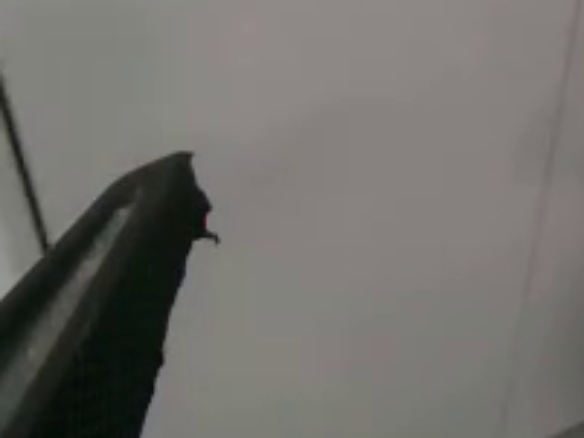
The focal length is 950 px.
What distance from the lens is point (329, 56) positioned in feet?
1.23

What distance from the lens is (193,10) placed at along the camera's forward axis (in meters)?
0.34

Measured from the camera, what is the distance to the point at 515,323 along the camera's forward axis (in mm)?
562

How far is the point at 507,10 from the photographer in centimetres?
40.2

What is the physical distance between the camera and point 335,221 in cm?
43.3

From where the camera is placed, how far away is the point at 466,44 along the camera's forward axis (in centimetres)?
40.3

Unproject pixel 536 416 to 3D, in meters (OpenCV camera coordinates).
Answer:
(0.174, 0.142, 0.657)

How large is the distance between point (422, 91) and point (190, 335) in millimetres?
149

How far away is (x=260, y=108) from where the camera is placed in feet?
1.23

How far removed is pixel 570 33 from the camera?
1.405ft

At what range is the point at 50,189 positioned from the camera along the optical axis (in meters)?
0.35

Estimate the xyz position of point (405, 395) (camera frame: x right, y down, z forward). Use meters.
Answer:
(0.067, 0.104, 0.554)

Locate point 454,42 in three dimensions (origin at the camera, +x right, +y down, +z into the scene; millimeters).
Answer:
(70, -76, 400)

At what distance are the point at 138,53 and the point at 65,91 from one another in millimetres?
27
